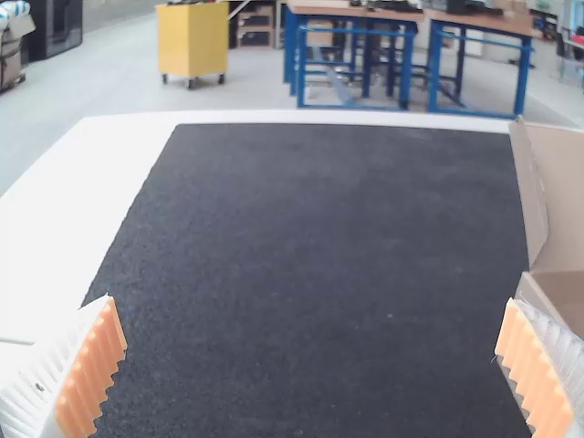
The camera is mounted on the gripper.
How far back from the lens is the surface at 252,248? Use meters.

0.51

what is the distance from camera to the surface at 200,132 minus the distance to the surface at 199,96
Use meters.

-2.47

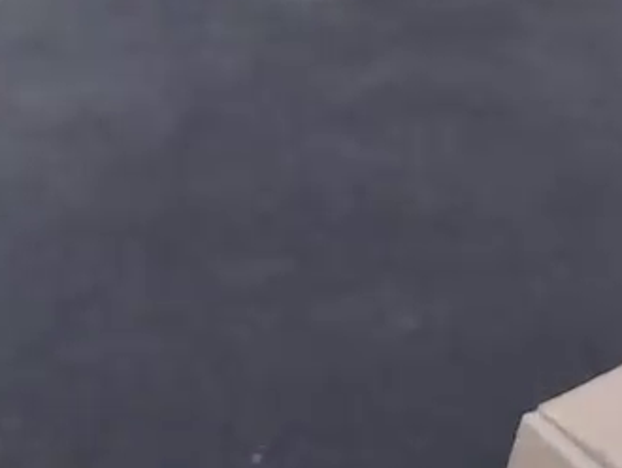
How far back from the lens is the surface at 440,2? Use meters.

0.93

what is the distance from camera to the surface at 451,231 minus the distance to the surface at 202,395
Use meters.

0.13

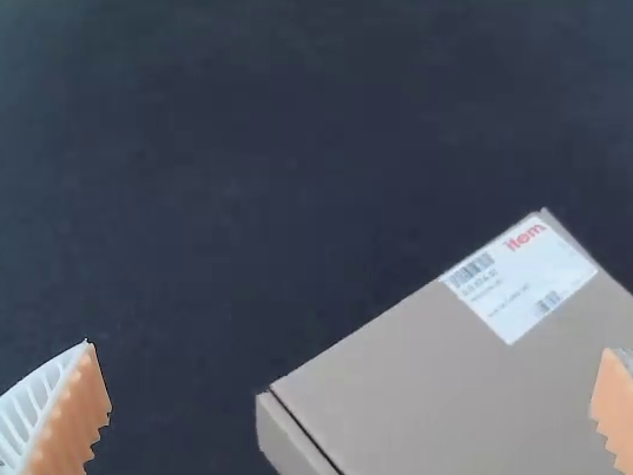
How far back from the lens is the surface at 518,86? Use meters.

0.51

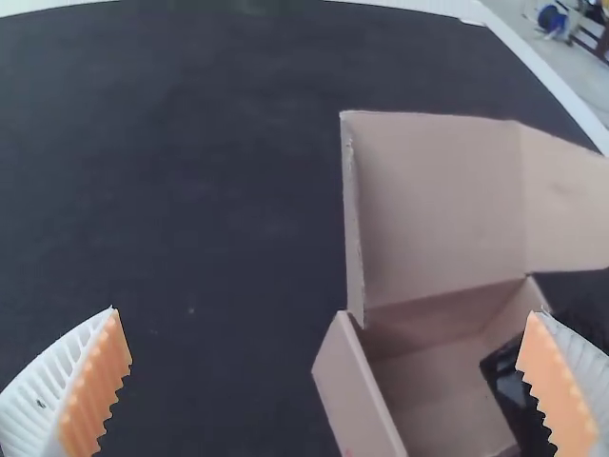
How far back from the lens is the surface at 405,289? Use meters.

0.35

